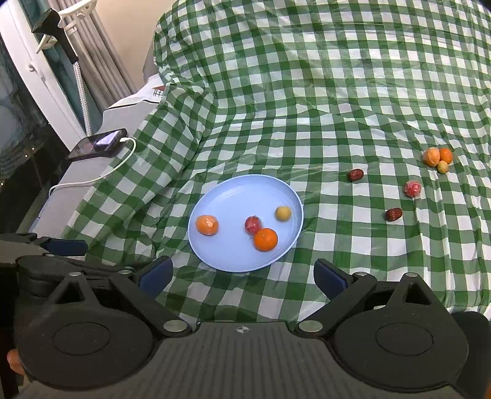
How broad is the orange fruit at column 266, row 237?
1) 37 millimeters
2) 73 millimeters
1) 37 millimeters

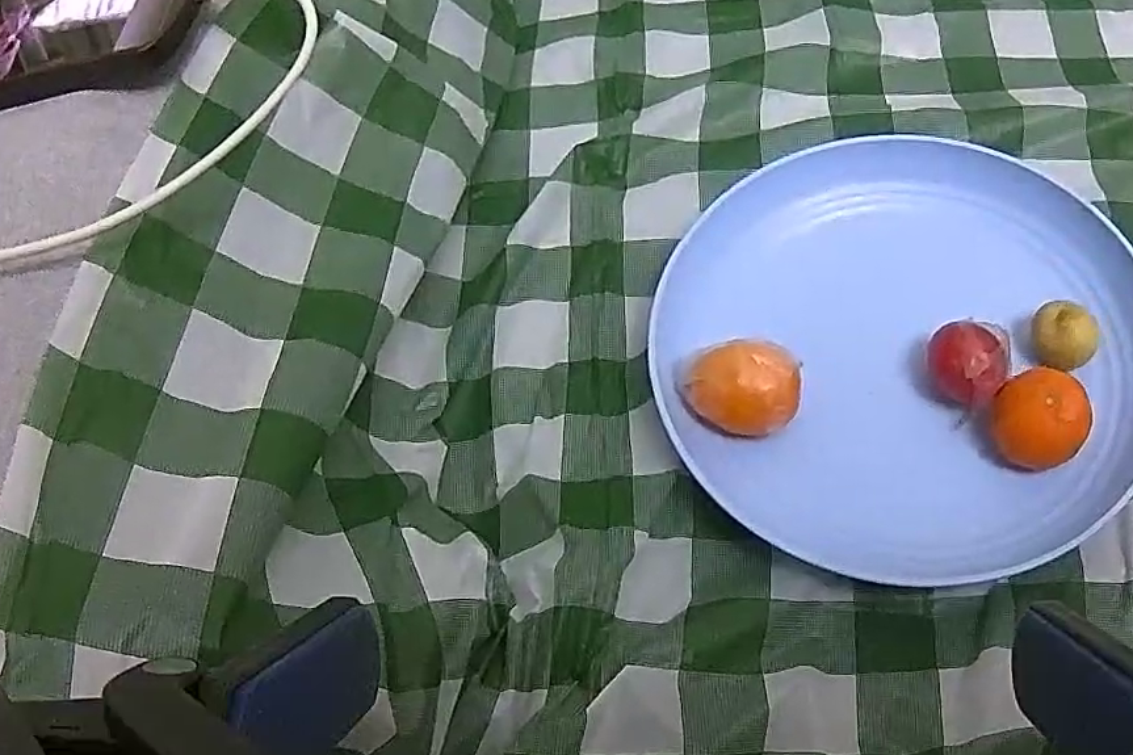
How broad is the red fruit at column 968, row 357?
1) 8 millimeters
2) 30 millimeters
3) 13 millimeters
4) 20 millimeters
2) 30 millimeters

